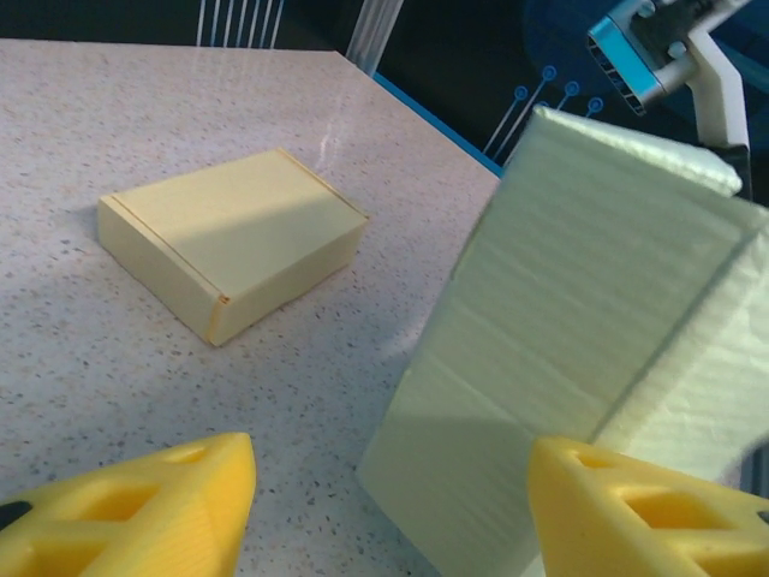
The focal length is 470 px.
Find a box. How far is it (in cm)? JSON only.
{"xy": [228, 241], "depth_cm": 28.8}
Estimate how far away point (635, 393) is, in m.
0.09
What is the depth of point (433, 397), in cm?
11.3
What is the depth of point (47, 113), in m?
0.36
